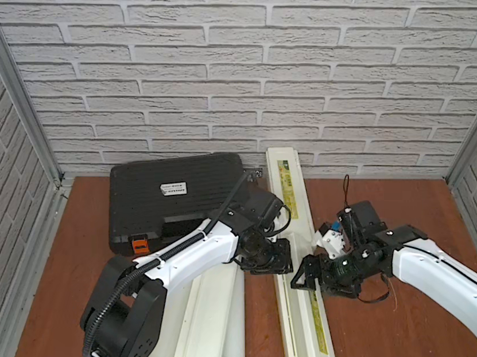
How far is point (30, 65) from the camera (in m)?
1.00
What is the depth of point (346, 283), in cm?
77.1
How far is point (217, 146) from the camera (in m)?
1.20
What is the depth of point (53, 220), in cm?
115.7
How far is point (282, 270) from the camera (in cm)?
82.8
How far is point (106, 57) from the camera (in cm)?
98.4
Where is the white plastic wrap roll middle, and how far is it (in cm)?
(235, 356), 84.8 cm
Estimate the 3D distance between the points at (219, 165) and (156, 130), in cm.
20.0
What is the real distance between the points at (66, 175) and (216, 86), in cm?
54.8
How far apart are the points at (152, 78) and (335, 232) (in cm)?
58.6
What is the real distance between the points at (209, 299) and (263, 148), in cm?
49.1
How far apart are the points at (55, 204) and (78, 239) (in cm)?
18.9
